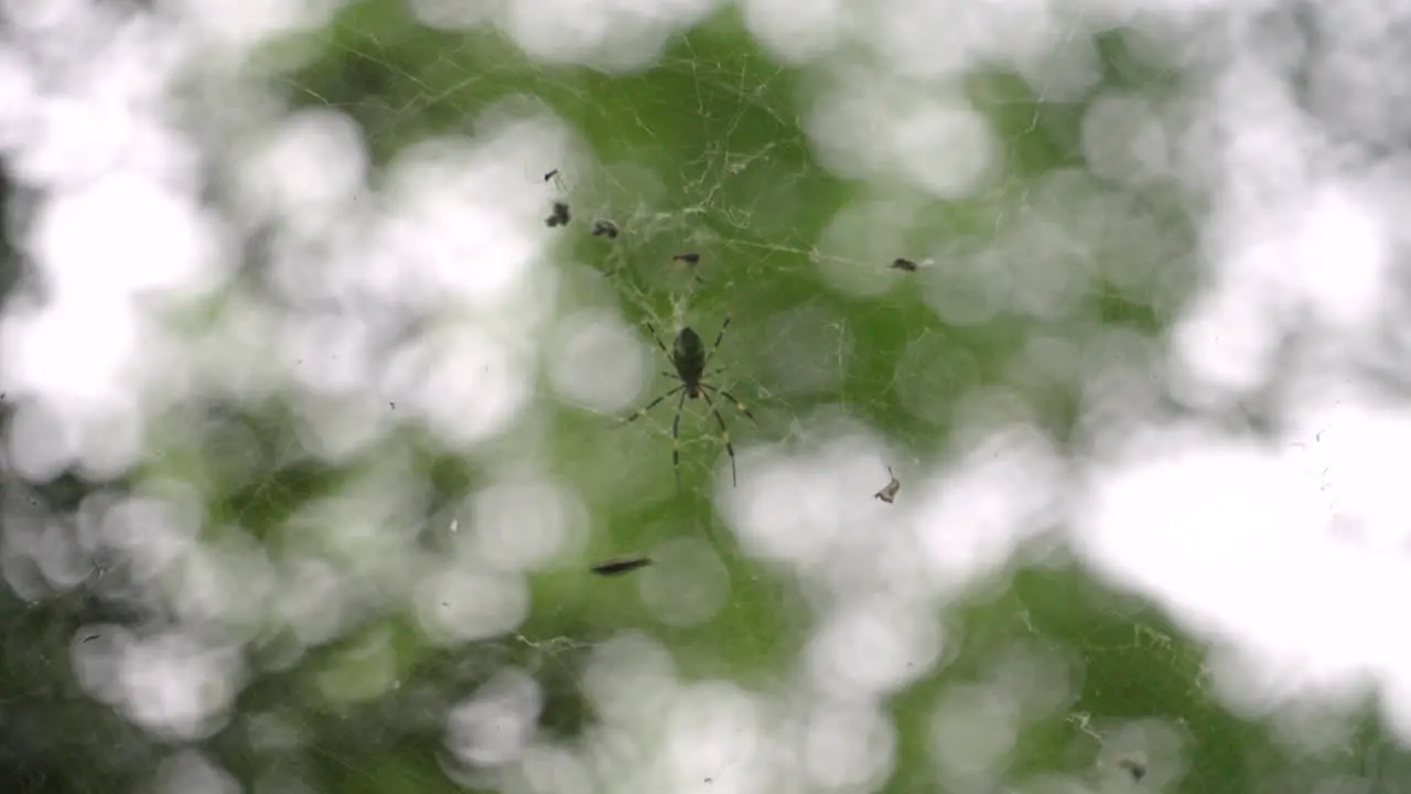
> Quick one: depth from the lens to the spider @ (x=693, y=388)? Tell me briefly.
Somewhere near 15.9 inches.
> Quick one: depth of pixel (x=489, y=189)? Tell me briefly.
Somewhere near 16.2 inches.
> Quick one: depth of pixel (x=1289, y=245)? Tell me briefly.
Somewhere near 16.3 inches.
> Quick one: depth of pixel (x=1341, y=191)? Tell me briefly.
Somewhere near 16.5 inches.
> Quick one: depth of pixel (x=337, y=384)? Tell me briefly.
Somewhere near 16.1 inches.
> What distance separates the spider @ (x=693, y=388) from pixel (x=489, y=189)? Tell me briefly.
Somewhere around 2.6 inches.
